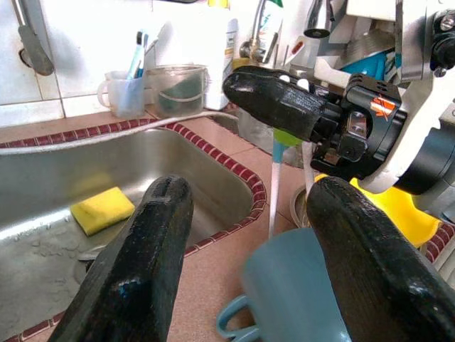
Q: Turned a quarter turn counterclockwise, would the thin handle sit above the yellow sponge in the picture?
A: yes
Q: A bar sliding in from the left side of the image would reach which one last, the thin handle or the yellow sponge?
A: the thin handle
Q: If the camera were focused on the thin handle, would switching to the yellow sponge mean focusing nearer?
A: no
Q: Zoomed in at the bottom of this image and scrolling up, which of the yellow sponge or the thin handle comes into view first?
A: the thin handle
